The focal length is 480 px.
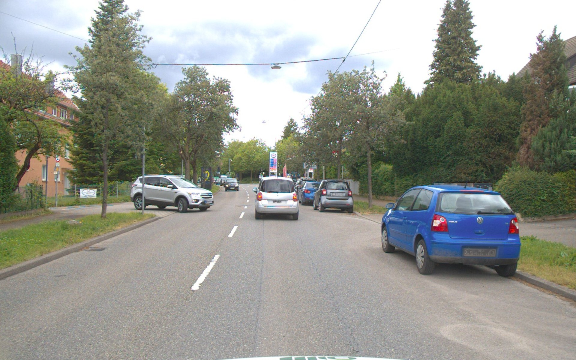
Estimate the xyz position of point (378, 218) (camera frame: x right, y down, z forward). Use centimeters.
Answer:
(342, 160, 1938)

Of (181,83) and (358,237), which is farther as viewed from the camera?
(181,83)

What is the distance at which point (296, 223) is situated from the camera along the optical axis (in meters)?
16.5

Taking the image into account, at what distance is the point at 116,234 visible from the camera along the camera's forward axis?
536 inches

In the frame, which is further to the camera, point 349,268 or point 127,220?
point 127,220

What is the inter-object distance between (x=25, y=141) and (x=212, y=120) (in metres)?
23.8

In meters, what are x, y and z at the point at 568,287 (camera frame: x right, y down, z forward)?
(3.90, 1.49, 6.84)

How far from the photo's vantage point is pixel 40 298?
21.1 feet

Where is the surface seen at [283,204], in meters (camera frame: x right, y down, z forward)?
(-0.33, 0.93, 17.42)

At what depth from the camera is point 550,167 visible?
55.5 ft

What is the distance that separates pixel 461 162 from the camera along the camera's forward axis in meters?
22.9

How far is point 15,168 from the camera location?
1658 cm

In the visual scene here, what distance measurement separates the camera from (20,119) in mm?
20095

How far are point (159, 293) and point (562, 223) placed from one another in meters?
13.5

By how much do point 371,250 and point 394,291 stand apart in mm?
3949

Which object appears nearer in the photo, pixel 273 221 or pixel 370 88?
pixel 273 221

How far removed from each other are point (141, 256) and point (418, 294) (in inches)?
223

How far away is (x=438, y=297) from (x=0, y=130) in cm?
1459

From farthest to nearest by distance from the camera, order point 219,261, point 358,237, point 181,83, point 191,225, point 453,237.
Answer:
point 181,83 → point 191,225 → point 358,237 → point 219,261 → point 453,237

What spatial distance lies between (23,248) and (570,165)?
54.9ft

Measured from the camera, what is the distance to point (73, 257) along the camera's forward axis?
386 inches

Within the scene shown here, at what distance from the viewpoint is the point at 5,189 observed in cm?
1604

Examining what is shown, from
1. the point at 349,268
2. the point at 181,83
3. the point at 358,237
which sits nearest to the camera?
the point at 349,268
